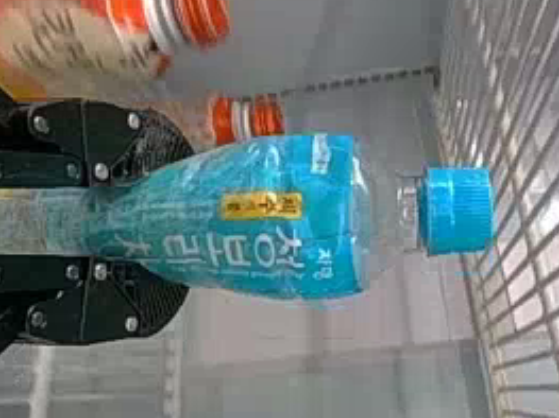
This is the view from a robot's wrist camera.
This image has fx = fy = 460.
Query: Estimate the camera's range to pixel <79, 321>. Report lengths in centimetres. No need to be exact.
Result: 14 cm
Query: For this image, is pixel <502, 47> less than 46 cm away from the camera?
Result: yes
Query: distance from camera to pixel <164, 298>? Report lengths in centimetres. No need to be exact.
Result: 17 cm
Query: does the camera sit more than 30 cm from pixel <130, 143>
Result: no
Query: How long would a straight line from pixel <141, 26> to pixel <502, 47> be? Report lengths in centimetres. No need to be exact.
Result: 19 cm
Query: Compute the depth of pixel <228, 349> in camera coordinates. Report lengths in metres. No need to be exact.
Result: 0.44 m
